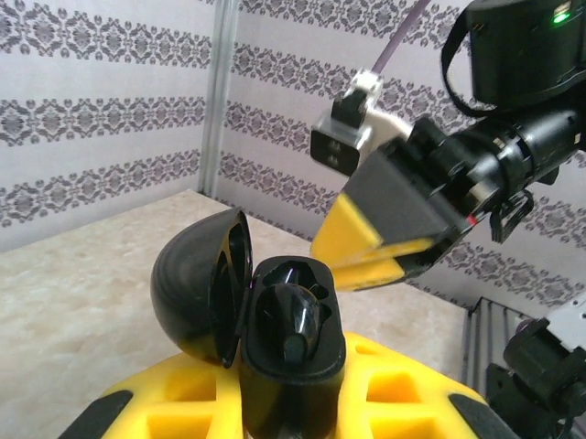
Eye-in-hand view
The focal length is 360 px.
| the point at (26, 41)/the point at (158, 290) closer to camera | point at (158, 290) |
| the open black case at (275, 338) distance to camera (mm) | 67 |
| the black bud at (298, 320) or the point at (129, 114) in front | black bud at (298, 320) |
